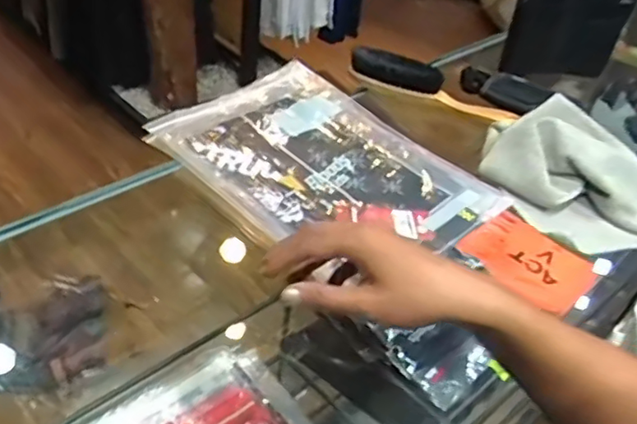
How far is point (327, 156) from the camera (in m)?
0.637
